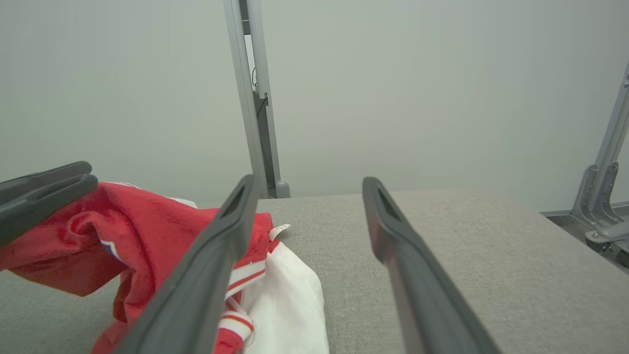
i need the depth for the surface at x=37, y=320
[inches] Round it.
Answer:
Around 9 inches.
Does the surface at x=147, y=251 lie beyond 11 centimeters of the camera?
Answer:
Yes
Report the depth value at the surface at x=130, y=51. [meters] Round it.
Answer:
The surface at x=130, y=51 sits about 0.62 meters away.
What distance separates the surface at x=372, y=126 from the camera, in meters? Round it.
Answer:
Approximately 0.71 meters.
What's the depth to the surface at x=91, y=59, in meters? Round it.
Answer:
Somewhere near 0.62 meters.
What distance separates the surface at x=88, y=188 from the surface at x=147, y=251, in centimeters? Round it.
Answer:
That's roughly 5 centimeters.
